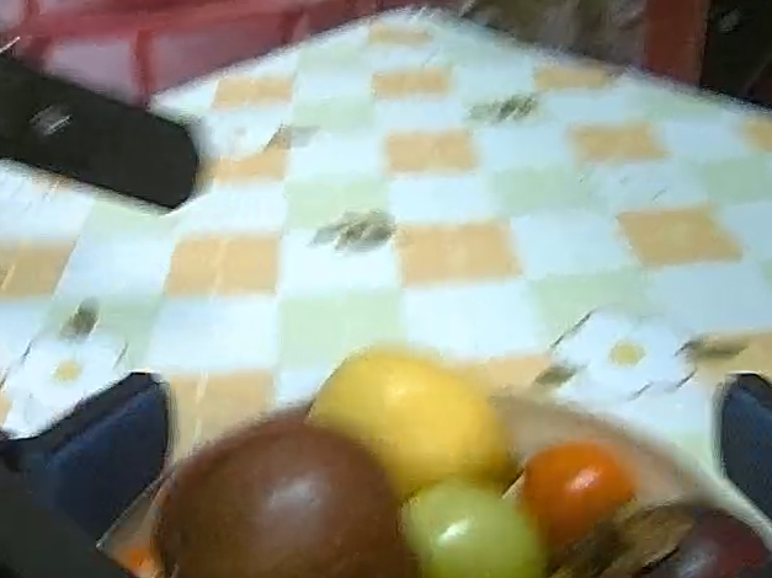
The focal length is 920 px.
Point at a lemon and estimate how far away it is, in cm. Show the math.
Location: (415, 410)
Edge pixels: (345, 361), (486, 481)
Size in pixels = √((486 − 345)² + (481 − 361)²) = 185 px
Real size ≈ 5.3 cm
Depth = focal length × real size ÷ size in pixels = 920 × 5.3 ÷ 185 = 26.4 cm
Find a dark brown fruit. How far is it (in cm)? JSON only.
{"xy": [277, 526], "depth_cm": 15.1}
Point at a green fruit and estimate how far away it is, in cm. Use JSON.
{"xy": [483, 565], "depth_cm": 20.1}
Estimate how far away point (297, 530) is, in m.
0.151
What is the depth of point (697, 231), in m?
0.429
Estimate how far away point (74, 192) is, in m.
0.477
